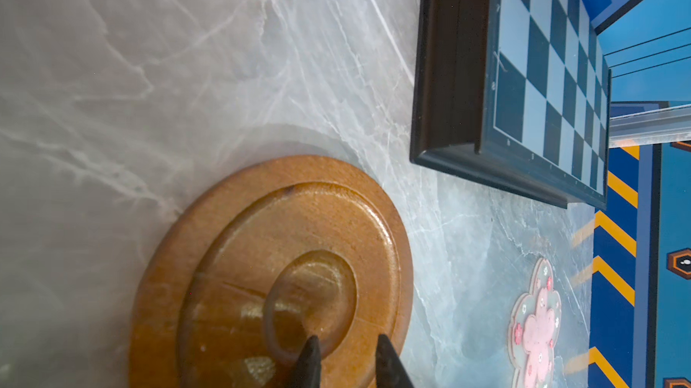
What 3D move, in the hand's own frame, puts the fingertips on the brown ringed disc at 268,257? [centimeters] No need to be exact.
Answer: left 3 centimeters, up 3 centimeters, forward 1 centimeter
